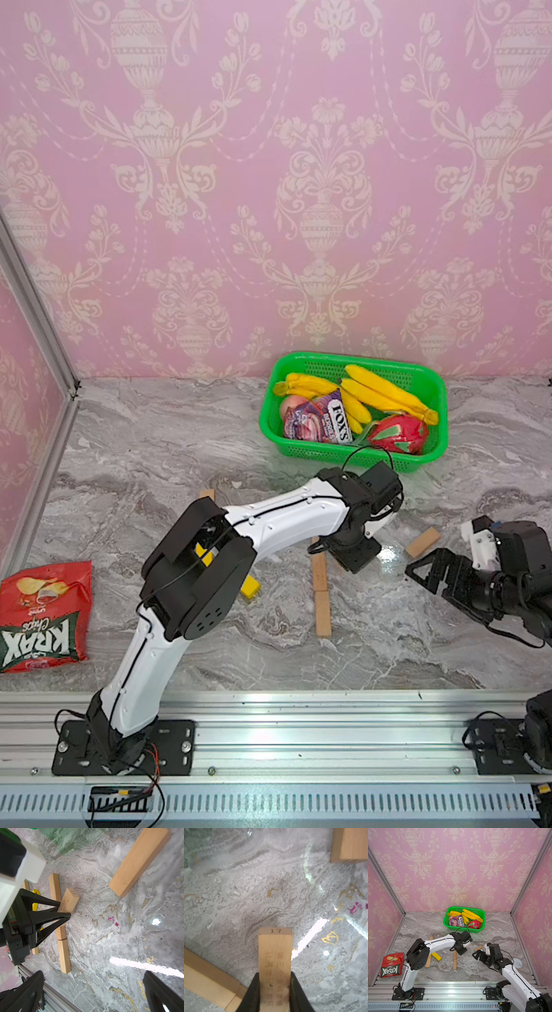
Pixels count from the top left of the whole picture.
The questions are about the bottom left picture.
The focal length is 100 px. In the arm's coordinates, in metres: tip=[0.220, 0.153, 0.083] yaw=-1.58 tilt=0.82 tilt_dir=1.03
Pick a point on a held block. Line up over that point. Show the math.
Held block: at (70, 897)
Where the gripper would land: (127, 952)
Error right in the picture: about -0.093 m
Error up in the picture: about 0.076 m
Picture right, in the arm's axes = (cos(yaw), sin(yaw)) = (cos(-1.58), sin(-1.58)) = (-0.009, -1.000)
Picture up, in the arm's axes = (-sin(yaw), cos(yaw)) = (1.000, -0.009)
Move = error right * picture right + error up * picture up = -0.093 * (-0.009, -1.000) + 0.076 * (1.000, -0.009) = (0.077, 0.092) m
New position = tip + move = (0.220, 0.153) + (0.077, 0.092) = (0.297, 0.245) m
Length of the move = sqrt(0.077^2 + 0.092^2) = 0.120 m
Lined up already (within 0.02 m)? 0.120 >= 0.02, so no
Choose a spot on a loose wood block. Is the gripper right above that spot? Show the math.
Loose wood block: at (139, 859)
Where the gripper would land: (127, 952)
Error right in the picture: about 0.018 m
Error up in the picture: about 0.109 m
Picture right, in the arm's axes = (cos(yaw), sin(yaw)) = (cos(-1.58), sin(-1.58)) = (-0.009, -1.000)
Picture up, in the arm's axes = (-sin(yaw), cos(yaw)) = (1.000, -0.009)
Move = error right * picture right + error up * picture up = 0.018 * (-0.009, -1.000) + 0.109 * (1.000, -0.009) = (0.109, -0.019) m
New position = tip + move = (0.220, 0.153) + (0.109, -0.019) = (0.329, 0.134) m
Length of the move = sqrt(0.109^2 + (-0.019)^2) = 0.111 m
Lined up (within 0.02 m)? 0.111 >= 0.02, so no
